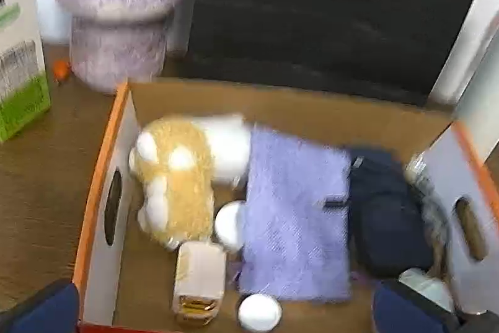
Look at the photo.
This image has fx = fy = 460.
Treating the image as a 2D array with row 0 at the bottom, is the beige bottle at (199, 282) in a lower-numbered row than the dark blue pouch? Yes
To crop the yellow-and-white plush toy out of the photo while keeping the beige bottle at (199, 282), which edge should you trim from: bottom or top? Top
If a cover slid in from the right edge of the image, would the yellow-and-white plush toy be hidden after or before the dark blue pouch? After
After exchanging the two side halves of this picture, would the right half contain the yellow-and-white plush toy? Yes
